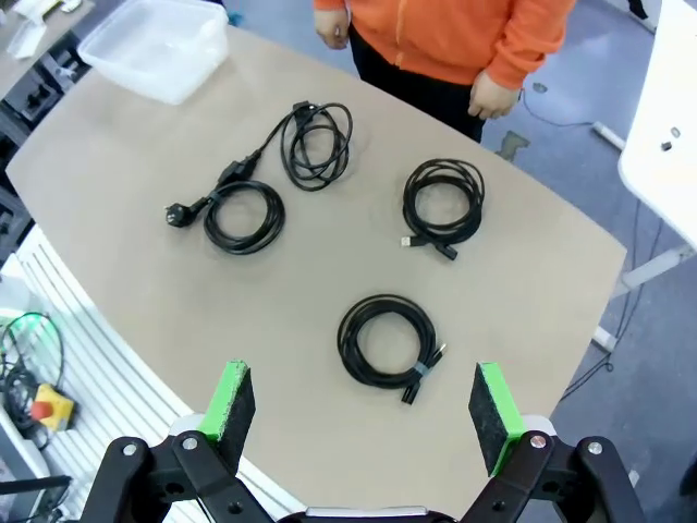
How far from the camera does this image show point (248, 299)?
553 millimetres

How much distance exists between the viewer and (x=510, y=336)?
1.700ft

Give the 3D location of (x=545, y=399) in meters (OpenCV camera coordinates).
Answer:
(0.272, 0.181, 0.487)

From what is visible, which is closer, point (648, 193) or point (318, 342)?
point (318, 342)

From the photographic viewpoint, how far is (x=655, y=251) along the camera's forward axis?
143.7cm

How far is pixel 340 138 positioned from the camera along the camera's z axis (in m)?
0.608

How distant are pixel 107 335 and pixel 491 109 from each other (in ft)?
2.950

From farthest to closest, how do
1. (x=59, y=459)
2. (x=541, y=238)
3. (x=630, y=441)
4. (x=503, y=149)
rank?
(x=503, y=149), (x=630, y=441), (x=59, y=459), (x=541, y=238)

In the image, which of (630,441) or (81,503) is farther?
(630,441)

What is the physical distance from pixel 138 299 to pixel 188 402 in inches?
7.22

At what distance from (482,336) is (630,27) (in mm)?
2875

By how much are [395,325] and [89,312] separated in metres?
0.643

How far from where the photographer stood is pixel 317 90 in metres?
0.663

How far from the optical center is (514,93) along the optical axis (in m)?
0.665

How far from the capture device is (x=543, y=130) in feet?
5.408

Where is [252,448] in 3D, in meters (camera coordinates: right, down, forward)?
(-0.134, 0.242, 0.490)

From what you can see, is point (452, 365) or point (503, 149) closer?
point (452, 365)

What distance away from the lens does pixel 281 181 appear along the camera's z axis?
60.7cm

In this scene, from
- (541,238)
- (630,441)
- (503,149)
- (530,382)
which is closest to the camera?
(530,382)

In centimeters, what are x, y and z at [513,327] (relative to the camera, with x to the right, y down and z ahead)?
(22.9, 8.1, 52.1)

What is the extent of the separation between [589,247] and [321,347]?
44.2 centimetres

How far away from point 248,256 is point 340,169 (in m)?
0.196

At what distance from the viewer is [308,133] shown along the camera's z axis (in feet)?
2.083
